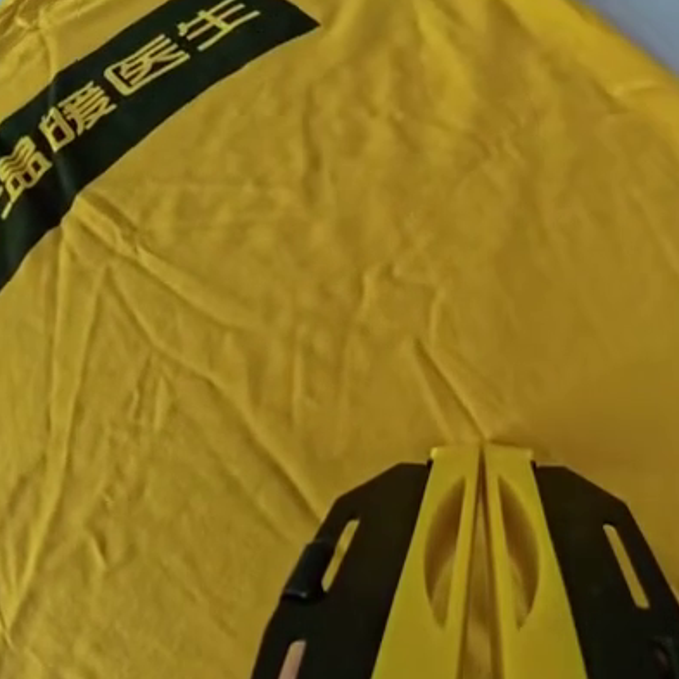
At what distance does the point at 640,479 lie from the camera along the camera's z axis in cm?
20.1

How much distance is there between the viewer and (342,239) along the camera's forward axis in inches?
10.30

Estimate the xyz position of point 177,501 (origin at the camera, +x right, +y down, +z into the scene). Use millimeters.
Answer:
(-83, 75, 232)

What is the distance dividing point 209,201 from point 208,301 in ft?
0.205

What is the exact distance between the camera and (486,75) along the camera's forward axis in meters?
0.287

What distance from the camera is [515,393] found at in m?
0.223

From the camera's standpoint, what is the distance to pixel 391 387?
0.233 metres

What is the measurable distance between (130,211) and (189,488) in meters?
0.167

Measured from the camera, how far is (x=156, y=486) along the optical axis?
23.6cm

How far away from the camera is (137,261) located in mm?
278

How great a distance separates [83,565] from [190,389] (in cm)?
11.1

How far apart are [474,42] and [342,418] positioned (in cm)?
26.1

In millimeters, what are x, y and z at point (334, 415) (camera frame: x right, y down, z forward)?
(-3, 35, 233)

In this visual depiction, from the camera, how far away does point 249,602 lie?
21.2 cm

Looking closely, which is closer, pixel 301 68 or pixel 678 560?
pixel 678 560

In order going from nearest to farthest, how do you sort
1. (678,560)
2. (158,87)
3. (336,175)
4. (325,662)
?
1. (325,662)
2. (678,560)
3. (336,175)
4. (158,87)

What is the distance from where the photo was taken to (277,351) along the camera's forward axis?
247 millimetres

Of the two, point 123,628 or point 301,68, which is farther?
point 301,68

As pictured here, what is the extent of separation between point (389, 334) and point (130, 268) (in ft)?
0.505

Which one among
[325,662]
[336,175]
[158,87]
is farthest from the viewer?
[158,87]

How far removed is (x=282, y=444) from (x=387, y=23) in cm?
28.9

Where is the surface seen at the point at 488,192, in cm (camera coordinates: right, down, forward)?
(7.7, -8.3, 25.9)

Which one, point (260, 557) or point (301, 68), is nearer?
point (260, 557)
